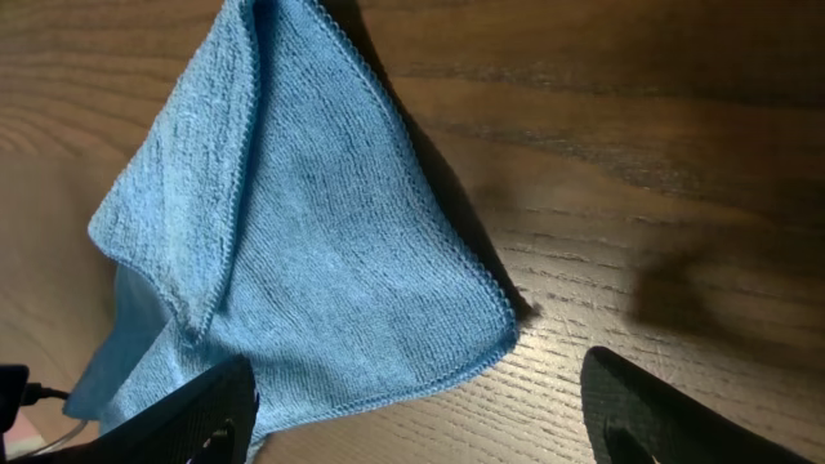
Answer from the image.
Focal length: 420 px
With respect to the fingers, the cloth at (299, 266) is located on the left.
